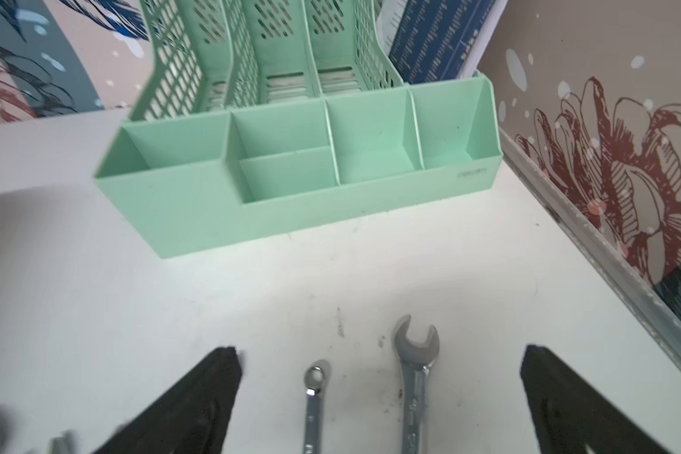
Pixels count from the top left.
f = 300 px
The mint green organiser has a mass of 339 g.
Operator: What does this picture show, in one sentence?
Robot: It shows a robot gripper's view of metal wrenches lying on a white surface in front of a mint green desk organiser.
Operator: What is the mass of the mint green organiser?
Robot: 339 g
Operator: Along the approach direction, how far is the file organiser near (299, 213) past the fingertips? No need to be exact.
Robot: ~170 mm
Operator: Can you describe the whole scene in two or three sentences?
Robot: A mint green plastic organiser with open compartments stands on a white surface, with some dark blue printed items in its back section. Metal wrenches lie in front of it, and two dark gripper fingers reach in from the bottom of the view. Behind and to the right are surfaces with a floral pattern and pale spots.
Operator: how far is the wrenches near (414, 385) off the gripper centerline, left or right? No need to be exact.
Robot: right 25 mm
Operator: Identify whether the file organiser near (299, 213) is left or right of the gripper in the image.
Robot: left
